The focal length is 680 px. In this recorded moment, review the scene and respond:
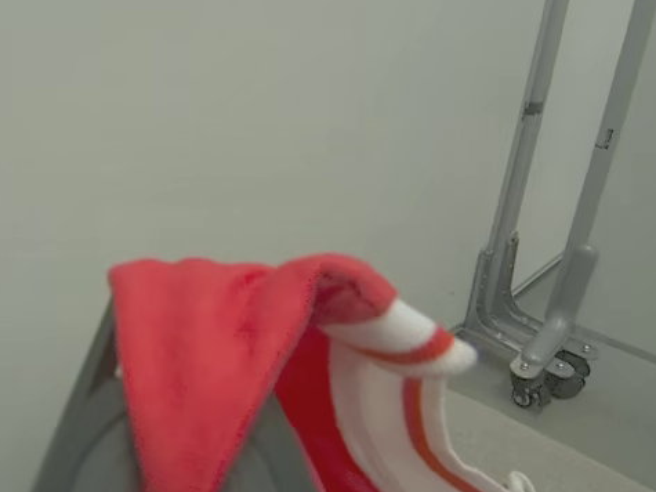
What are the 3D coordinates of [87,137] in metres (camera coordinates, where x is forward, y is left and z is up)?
(0.561, 0.208, 0.095)

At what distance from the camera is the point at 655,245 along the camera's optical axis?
3.354 feet

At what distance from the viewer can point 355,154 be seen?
0.79 metres

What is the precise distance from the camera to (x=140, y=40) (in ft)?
1.83

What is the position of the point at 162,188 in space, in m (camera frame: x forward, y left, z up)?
(0.638, 0.160, 0.055)

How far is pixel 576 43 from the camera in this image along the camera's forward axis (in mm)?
961

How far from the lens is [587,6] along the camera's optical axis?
92.9cm

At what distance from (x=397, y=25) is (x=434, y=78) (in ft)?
0.34

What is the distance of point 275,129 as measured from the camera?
685 millimetres

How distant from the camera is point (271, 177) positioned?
2.328ft

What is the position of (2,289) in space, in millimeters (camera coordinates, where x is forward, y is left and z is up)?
(559, 288, -40)

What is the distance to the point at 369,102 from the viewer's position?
0.78 m

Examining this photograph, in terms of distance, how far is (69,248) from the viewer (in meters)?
0.59
